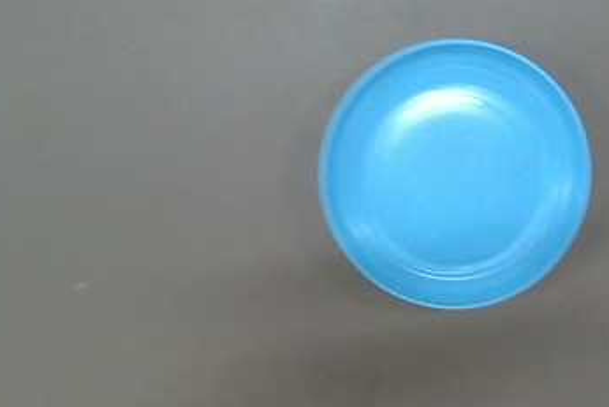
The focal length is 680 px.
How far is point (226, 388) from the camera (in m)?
0.556
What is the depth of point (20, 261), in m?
0.530
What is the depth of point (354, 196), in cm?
51.0
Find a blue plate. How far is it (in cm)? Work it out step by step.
Pixel: (456, 154)
Edges: (319, 173), (590, 173)
Size in pixels = 590 − 319 = 271 px
True size ≈ 19.7 cm
Depth = focal length × true size ÷ size in pixels = 680 × 19.7 ÷ 271 = 49.4 cm
